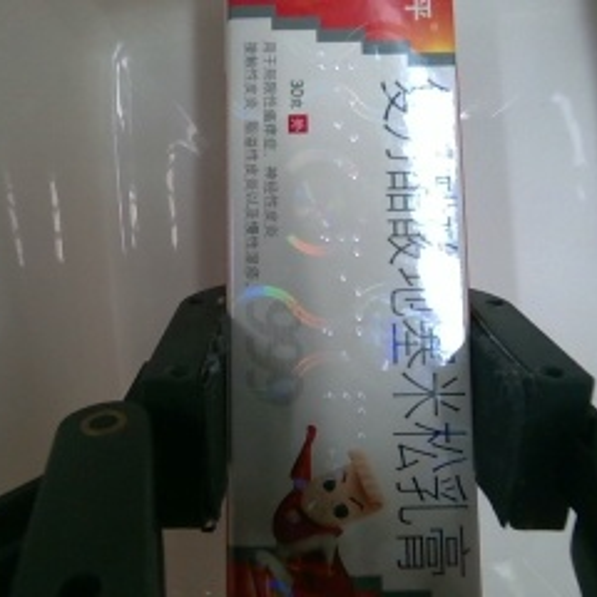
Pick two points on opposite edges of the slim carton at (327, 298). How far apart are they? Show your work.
Real span ~ 3.8 cm
Opposite edges: (230, 299), (463, 297)
Apparent span = sqrt((463 - 230)**2 + (299 - 297)**2) = 233 px
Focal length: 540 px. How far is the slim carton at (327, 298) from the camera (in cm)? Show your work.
Distance from the camera = focal length * real span / apparent span = 540 * 3.8 / 233 = 8.8 cm
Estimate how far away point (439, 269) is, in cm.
8.8
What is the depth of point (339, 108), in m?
0.09
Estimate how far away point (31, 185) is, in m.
0.14
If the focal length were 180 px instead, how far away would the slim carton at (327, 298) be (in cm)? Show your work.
Distance from the camera = focal length * real span / apparent span = 180 * 3.8 / 233 = 2.9 cm
